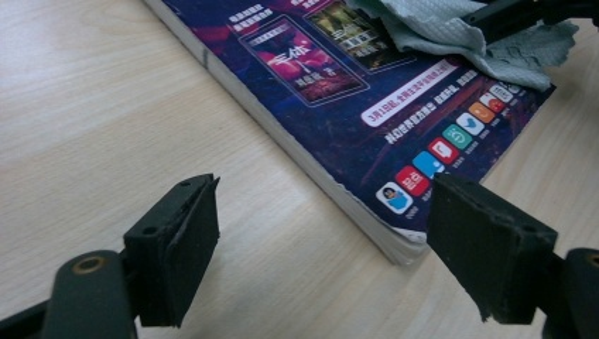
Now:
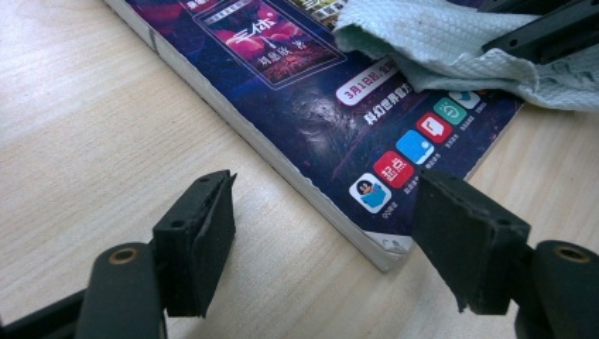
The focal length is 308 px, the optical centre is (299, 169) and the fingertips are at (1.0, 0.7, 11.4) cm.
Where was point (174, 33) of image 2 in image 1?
[224, 52]
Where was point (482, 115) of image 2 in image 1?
[485, 141]
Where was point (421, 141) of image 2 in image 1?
[433, 161]
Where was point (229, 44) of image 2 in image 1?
[270, 65]
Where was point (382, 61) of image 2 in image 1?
[397, 92]
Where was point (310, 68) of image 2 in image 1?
[339, 92]
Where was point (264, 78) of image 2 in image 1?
[301, 97]
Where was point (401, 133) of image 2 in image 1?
[416, 153]
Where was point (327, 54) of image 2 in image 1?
[352, 82]
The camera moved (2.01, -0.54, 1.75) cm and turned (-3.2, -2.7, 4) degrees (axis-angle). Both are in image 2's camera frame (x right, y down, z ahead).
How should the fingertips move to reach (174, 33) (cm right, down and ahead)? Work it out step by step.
Same point in image 1: (224, 52)
Lens distortion: small
Without the rotation = (224, 52) rotated by (3.2, 2.7, -4) degrees = (229, 38)
Shift in x = 229 - 174 = 55 px
Pixels from centre = 229 - 299 = -70 px
Depth = (focal length * move right - pixels from centre * move ahead) / shift = (308 * 2.01 - (-70) * 1.75) / 55 = (619.08 - (-122.5)) / 55 = 741.58 / 55 = 13.5 cm
Right of the camera = (x - centre x) * depth / focal length = (174 - 299) * 13.5 / 308 = -5.5 cm
Down from the camera = (y - centre y) * depth / focal length = (33 - 169) * 13.5 / 308 = -6.0 cm
From the fingertips = (right, down, depth) - fingertips = (-5.5, -6.0, 13.5) - (1.0, 0.7, 11.4) = (-6.5, -6.7, 2.1) cm
Between the fingers? no
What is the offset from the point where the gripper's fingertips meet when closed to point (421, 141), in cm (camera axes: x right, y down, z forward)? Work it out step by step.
Same point in image 1: (433, 161)
Lens distortion: small
Without the rotation = (433, 161) rotated by (3.2, 2.7, -4) degrees = (450, 133)
Shift in x = 450 - 421 = 29 px
Pixels from centre = 450 - 299 = 151 px
Depth = (focal length * move right - pixels from centre * move ahead) / shift = (308 * 2.01 - 151 * 1.75) / 29 = (619.08 - 264.25) / 29 = 354.83 / 29 = 12.2 cm
Right of the camera = (x - centre x) * depth / focal length = (421 - 299) * 12.2 / 308 = 4.8 cm
Down from the camera = (y - centre y) * depth / focal length = (141 - 169) * 12.2 / 308 = -1.1 cm
From the fingertips = (right, down, depth) - fingertips = (4.8, -1.1, 12.2) - (1.0, 0.7, 11.4) = (3.8, -1.8, 0.8) cm
Between the fingers? maybe
